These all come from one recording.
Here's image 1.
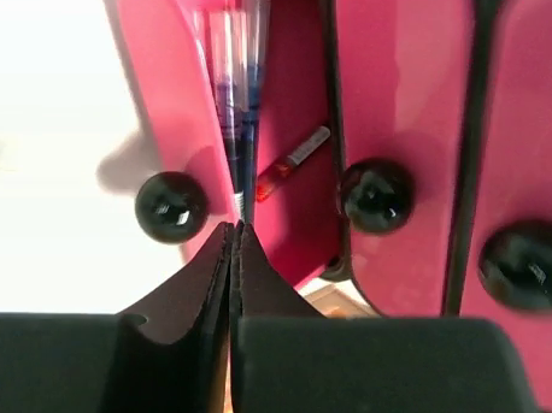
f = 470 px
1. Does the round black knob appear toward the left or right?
left
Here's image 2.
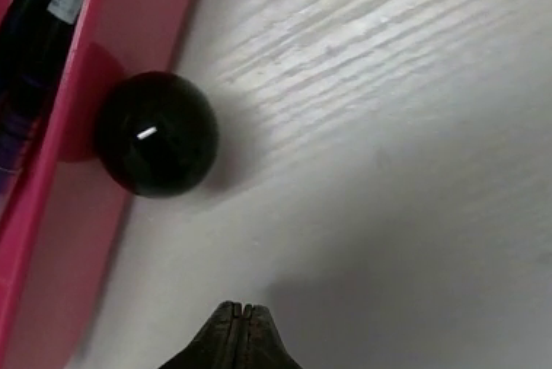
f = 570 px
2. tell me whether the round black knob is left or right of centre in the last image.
left
